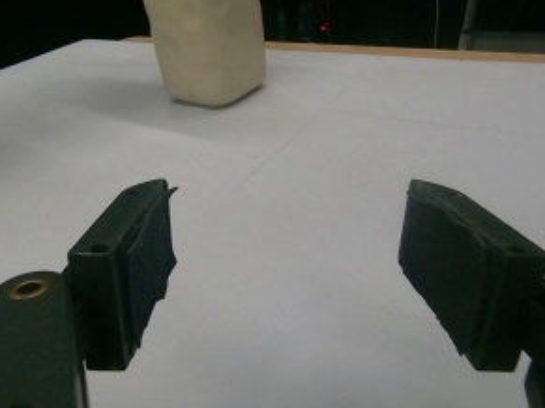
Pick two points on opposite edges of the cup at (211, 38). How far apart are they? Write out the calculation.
Real size ~ 9.5 cm
Edges: (155, 44), (263, 33)
Size in pixels = sqrt((263 - 155)**2 + (44 - 33)**2) = 109 px
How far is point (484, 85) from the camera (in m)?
0.34
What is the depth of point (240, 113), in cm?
35.1
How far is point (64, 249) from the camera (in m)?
0.23
